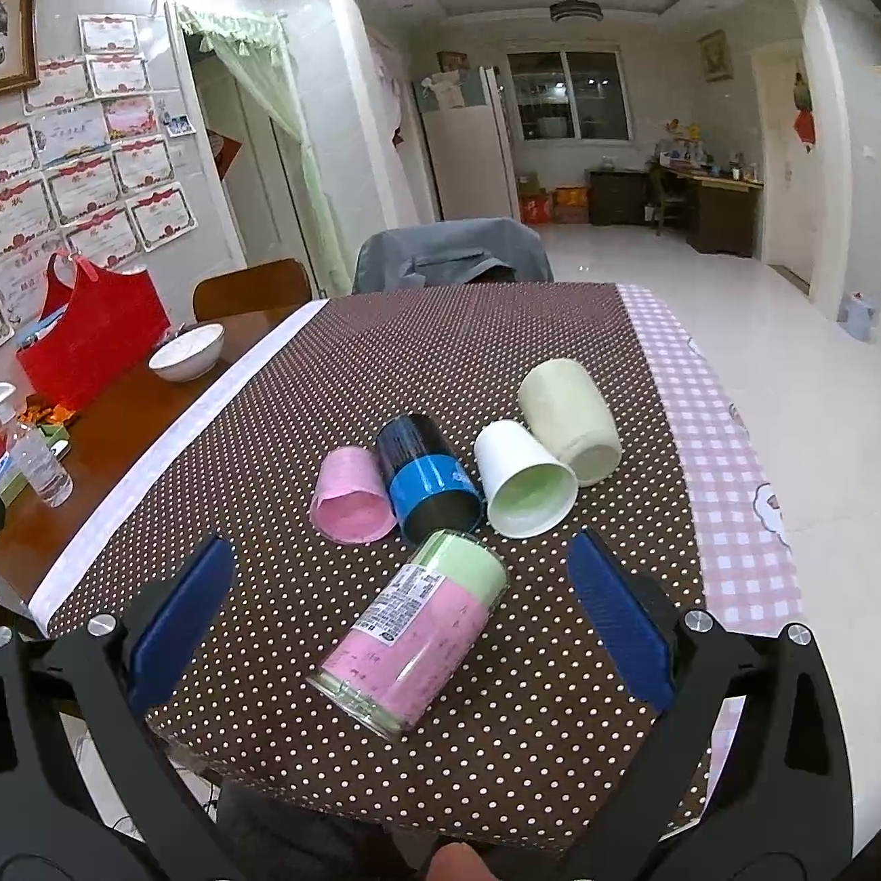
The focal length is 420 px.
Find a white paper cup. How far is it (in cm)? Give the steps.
Position in the image: (531, 490)
Edge pixels: (483, 485), (569, 467)
Span in pixels = √((569 − 483)² + (485 − 467)²) = 88 px
Real span ≈ 6.7 cm
Distance from the camera = focal length × real span ÷ span in pixels = 420 × 6.7 ÷ 88 = 32.0 cm
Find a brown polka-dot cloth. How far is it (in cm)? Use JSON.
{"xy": [531, 735], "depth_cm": 19.2}
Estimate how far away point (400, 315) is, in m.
0.736
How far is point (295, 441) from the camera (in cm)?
49.4
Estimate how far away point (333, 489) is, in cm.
33.4
